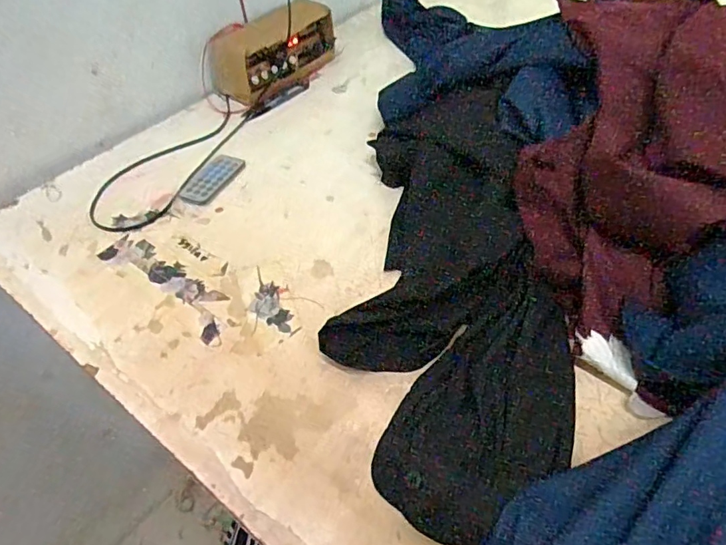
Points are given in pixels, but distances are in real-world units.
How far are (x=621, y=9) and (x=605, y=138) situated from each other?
16.3 centimetres

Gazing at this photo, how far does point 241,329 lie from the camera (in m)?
0.481

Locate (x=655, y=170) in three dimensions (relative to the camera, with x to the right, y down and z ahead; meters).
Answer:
(0.249, -0.087, 0.440)

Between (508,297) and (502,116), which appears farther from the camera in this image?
(502,116)

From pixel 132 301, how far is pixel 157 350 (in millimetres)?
67

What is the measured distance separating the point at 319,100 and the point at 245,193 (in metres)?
0.212

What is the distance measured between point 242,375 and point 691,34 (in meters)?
0.520

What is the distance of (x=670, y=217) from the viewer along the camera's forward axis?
1.385 ft

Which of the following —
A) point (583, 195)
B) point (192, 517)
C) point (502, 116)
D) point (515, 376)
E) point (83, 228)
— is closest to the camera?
point (515, 376)

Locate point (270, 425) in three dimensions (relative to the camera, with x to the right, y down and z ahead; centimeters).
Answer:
(-7.2, 12.0, 41.4)

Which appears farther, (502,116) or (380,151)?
(380,151)

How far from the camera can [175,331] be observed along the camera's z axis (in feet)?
1.578

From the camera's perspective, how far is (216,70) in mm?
731

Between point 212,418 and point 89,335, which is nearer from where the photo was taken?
point 212,418

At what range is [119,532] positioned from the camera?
1.030m

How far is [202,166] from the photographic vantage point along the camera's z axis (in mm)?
631

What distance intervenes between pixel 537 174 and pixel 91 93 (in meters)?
0.530

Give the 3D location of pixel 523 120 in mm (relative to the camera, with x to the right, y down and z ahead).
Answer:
(158, -149, 510)

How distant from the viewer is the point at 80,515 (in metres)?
0.978

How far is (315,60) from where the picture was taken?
779mm

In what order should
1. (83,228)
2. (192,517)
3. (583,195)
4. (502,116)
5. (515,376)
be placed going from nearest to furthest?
(515,376) → (583,195) → (502,116) → (83,228) → (192,517)

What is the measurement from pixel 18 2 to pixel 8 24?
2.4cm

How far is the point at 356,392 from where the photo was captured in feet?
1.408
